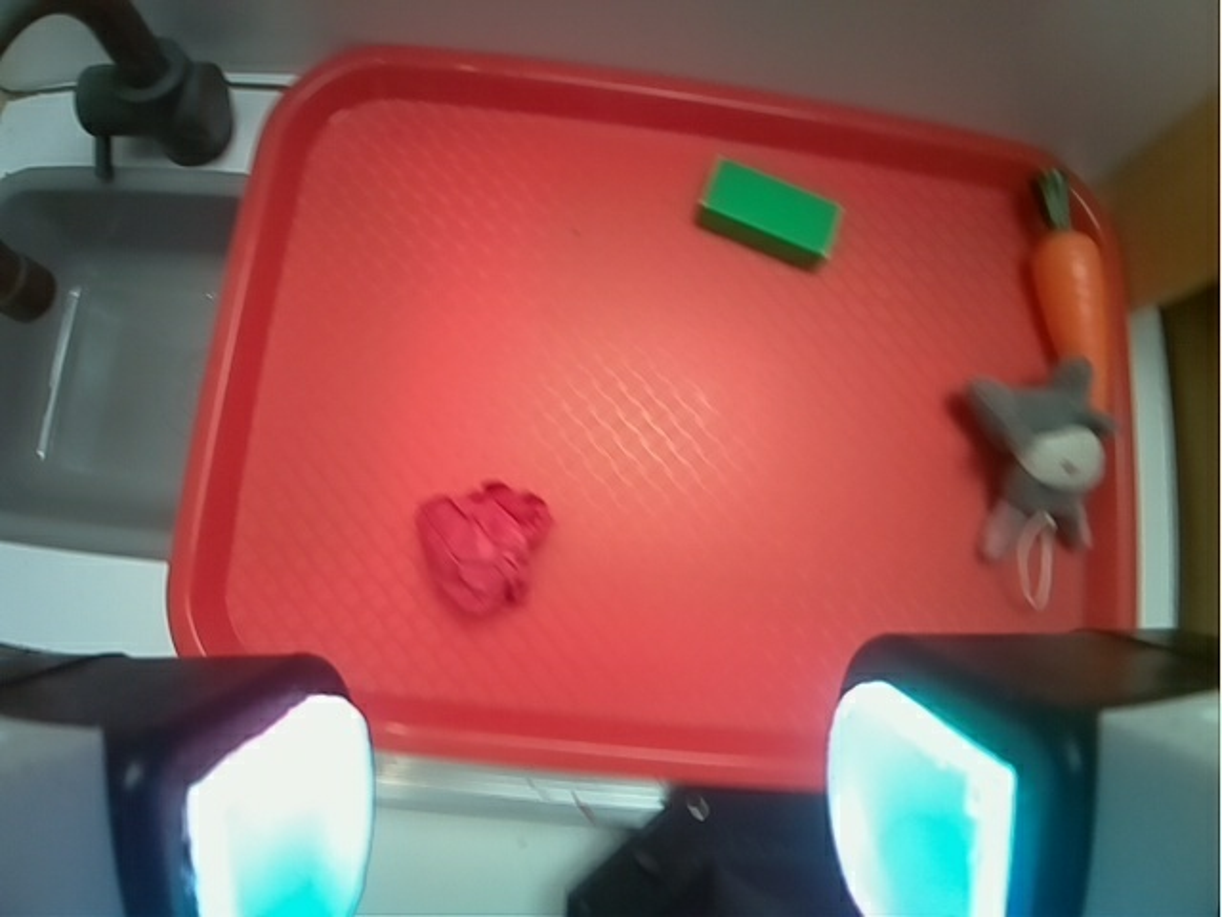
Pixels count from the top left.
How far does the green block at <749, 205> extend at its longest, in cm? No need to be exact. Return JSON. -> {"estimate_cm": 7}
